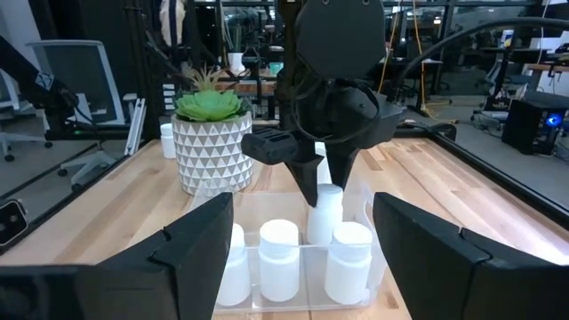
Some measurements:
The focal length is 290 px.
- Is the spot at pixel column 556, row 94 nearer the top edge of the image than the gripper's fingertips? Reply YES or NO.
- YES.
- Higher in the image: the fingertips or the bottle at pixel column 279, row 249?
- The fingertips are higher in the image.
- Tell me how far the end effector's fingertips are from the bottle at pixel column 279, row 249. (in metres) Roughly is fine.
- 0.15 m in a straight line.
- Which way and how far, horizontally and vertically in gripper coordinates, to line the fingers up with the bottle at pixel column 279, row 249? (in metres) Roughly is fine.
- The alignment correction needed for the bottle at pixel column 279, row 249 in the tool frame is 0.01 m left and 0.10 m down.
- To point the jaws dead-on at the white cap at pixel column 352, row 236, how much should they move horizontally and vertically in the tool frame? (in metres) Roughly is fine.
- 0.05 m right and 0.10 m down in the gripper's own frame.
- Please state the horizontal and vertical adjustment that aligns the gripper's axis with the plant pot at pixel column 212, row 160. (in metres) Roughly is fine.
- The alignment correction needed for the plant pot at pixel column 212, row 160 in the gripper's own frame is 0.12 m left and 0.10 m down.
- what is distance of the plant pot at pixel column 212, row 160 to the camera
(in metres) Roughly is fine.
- 0.45 m or so.
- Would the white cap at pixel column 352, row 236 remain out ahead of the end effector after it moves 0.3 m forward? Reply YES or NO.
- NO
